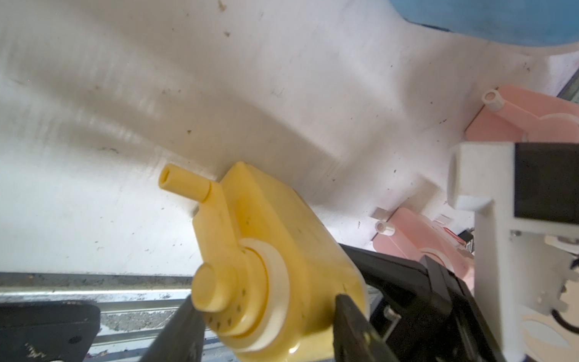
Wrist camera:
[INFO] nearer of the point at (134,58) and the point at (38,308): The point at (134,58).
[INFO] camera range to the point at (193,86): 105 mm.
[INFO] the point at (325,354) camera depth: 98 mm.
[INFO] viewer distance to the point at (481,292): 141 mm.
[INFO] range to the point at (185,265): 166 mm.
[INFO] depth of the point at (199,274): 79 mm.
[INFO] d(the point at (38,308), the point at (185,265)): 73 mm.
